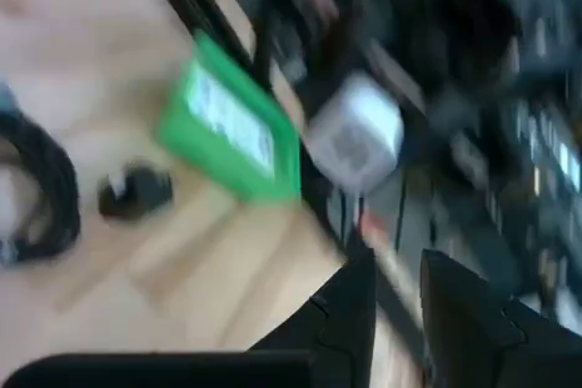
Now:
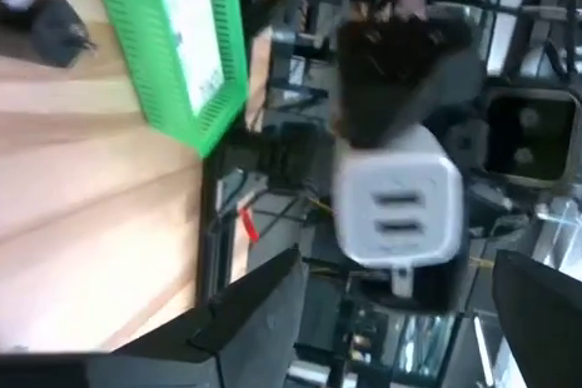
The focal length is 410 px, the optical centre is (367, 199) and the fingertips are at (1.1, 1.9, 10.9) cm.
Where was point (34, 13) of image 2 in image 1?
[132, 186]
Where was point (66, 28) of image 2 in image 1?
[156, 182]
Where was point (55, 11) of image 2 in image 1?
[143, 178]
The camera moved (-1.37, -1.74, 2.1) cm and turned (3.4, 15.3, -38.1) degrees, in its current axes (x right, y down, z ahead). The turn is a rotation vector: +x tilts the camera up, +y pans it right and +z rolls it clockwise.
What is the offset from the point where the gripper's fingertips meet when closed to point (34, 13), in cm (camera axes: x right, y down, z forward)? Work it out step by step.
Match in image 1: (132, 186)
Lens distortion: small, but there's too little parallax to triangulate reliably
Estimated depth ≈ 21.2 cm
Right of the camera ≈ -17.5 cm
Down from the camera ≈ -9.8 cm
Offset = (right, down, depth) - fingertips = (-17.5, -9.8, 21.2) - (1.1, 1.9, 10.9) = (-18.6, -11.7, 10.3) cm
Between the fingers? no
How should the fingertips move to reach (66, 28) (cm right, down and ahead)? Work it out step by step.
Match in image 1: (156, 182)
Lens distortion: small, but there's too little parallax to triangulate reliably
Estimated depth ≈ 22.5 cm
Right of the camera ≈ -16.7 cm
Down from the camera ≈ -9.5 cm
Offset = (right, down, depth) - fingertips = (-16.7, -9.5, 22.5) - (1.1, 1.9, 10.9) = (-17.8, -11.4, 11.6) cm
Between the fingers? no
